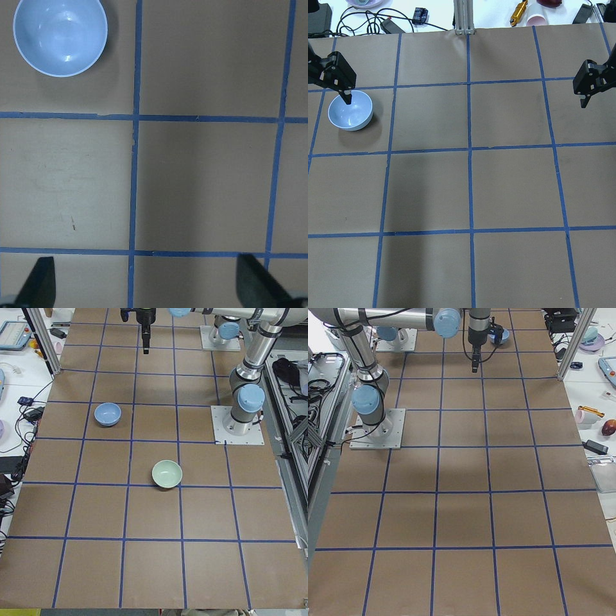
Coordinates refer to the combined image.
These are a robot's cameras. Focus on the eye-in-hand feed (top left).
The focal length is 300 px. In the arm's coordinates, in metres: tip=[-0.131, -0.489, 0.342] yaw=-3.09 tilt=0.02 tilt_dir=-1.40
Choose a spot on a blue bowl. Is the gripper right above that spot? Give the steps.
Blue bowl: at (59, 35)
Going straight down, the gripper lands at: (129, 169)
Gap right in the picture ≈ -0.107 m
Gap up in the picture ≈ 0.219 m
Picture right, in the arm's axes = (cos(yaw), sin(yaw)) = (cos(-3.09), sin(-3.09)) = (-0.999, -0.052)
Picture up, in the arm's axes = (-sin(yaw), cos(yaw)) = (0.052, -0.999)
Move = gap right × picture right + gap up × picture up = -0.107 × (-0.999, -0.052) + 0.219 × (0.052, -0.999) = (0.118, -0.213) m
Goal = tip + move = (-0.131, -0.489) + (0.118, -0.213) = (-0.013, -0.702) m
Length of the move = √(0.118² + (-0.213)²) = 0.244 m
Lined up (within 0.02 m)? 0.244 ≥ 0.02, so no
